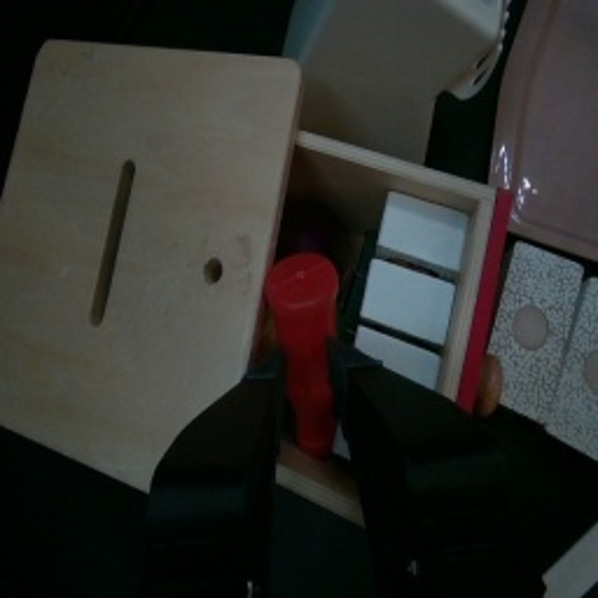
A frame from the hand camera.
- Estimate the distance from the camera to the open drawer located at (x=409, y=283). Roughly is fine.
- 17 cm
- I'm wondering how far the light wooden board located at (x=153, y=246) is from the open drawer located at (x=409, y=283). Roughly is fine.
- 12 cm
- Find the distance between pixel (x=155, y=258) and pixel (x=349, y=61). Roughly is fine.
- 12 cm
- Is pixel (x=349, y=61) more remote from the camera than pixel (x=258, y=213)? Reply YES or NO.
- YES
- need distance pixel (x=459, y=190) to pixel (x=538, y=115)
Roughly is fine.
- 12 cm
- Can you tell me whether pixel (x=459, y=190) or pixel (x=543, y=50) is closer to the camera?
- Pixel (x=459, y=190)
